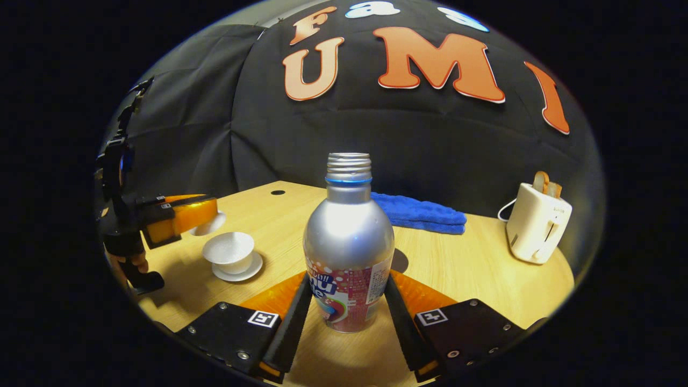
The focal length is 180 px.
[request] distance from camera to the spot at 388,180? Report lengths in cm. Tell me briefly.
[reply] 51.6cm, roughly.
[request] Of the spot at 375,87 and the spot at 299,257, which one is farther from the camera? Tell me briefly.
[reply] The spot at 375,87, by depth.
[request] camera to the spot at 362,115 distance pls
Report lengths in cm. Tell me briefly.
[reply] About 45.9cm.
[request] Range to the spot at 408,137? Report lengths in cm. Answer in a sentence.
[reply] It's about 42.7cm away.
